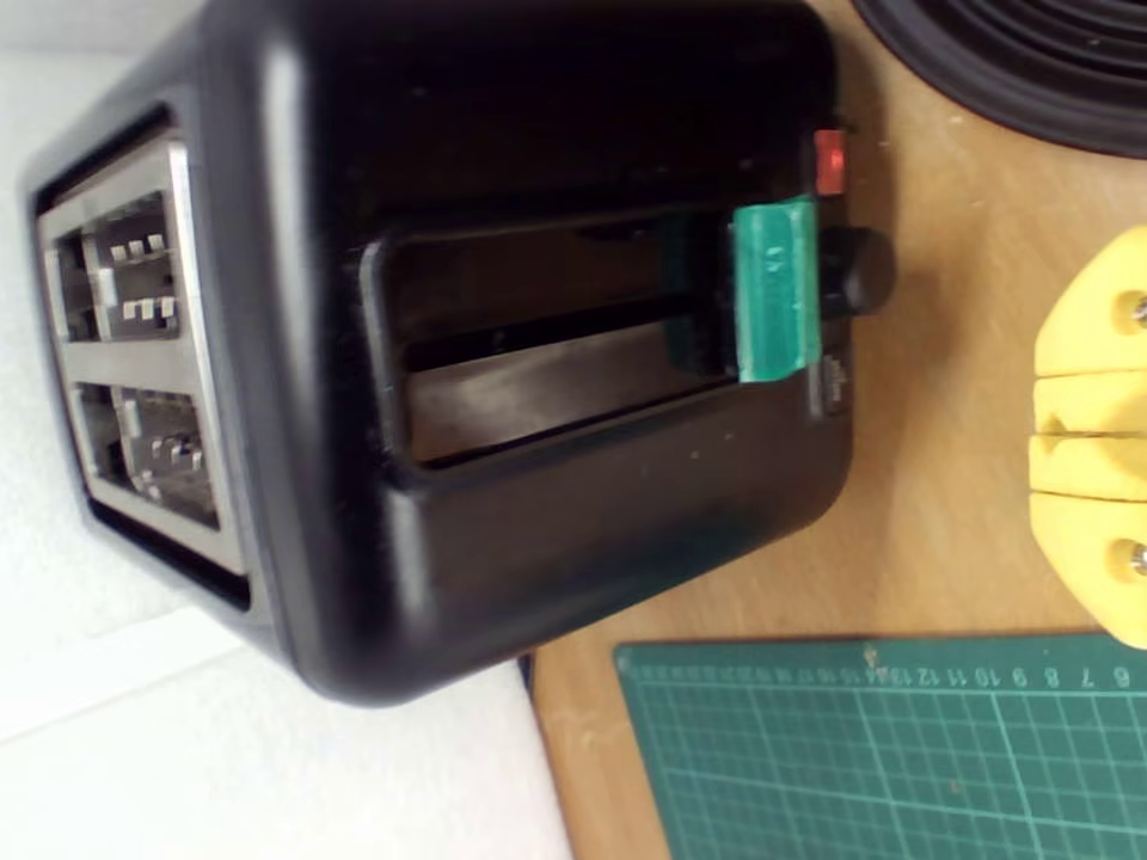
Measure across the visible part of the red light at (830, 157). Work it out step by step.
Real span ~ 2.5 cm
Edges: (830, 129), (830, 195)
Apparent span = 195 - 129 = 66 px
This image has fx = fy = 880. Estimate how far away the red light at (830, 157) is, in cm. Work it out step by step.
Depth = focal length * real span / apparent span = 880 * 2.5 / 66 = 33.3 cm
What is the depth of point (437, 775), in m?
0.598
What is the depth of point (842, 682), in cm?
43.4
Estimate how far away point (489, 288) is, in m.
0.256
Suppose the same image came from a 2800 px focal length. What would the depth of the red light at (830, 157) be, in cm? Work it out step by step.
Depth = focal length * real span / apparent span = 2800 * 2.5 / 66 = 106.1 cm
